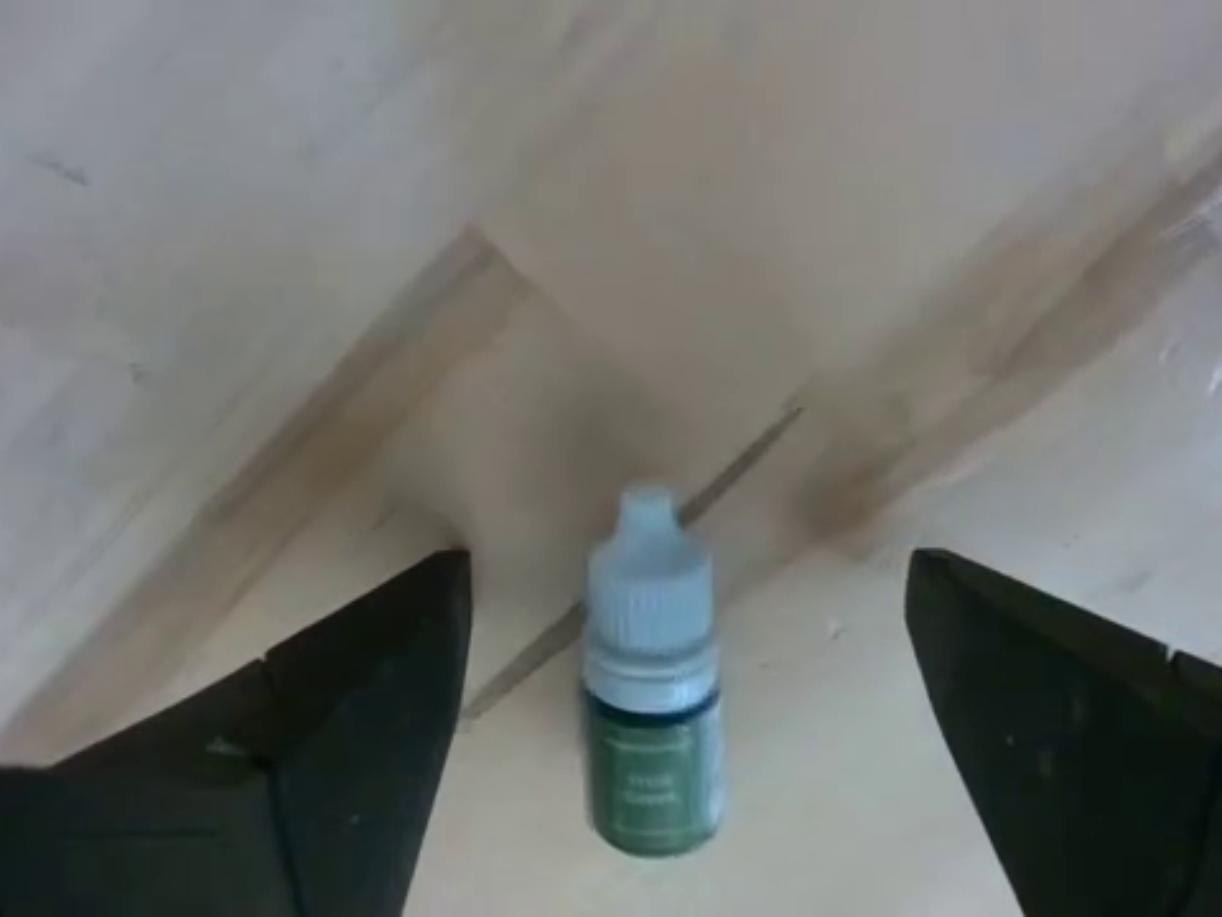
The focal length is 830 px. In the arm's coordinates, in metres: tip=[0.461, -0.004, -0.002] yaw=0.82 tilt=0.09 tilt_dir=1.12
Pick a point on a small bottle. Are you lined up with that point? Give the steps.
Small bottle: pixel (653, 734)
Spot straight below the gripper: (709, 596)
Error right in the image ≈ -0.008 m
Error up in the image ≈ -0.013 m
Image right, in the arm's axes = (cos(yaw), sin(yaw)) = (cos(0.82), sin(0.82)) = (0.682, 0.731)
Image up, in the arm's axes = (-sin(yaw), cos(yaw)) = (-0.731, 0.682)
Move = error right × image right + error up × image up = -0.008 × (0.682, 0.731) + (-0.013) × (-0.731, 0.682) = (0.004, -0.015) m
Target = tip + move = (0.461, -0.004) + (0.004, -0.015) = (0.465, -0.019) m
Distance to move = √(0.004² + (-0.015)²) = 0.016 m
Lined up (within 0.02 m)? 0.016 < 0.02, so yes
